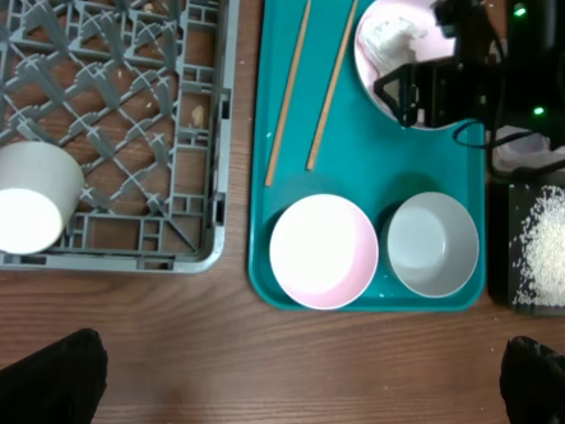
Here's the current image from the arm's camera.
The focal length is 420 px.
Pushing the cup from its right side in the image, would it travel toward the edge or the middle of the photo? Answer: the edge
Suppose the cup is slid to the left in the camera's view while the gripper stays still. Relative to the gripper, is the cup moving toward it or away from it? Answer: away from it
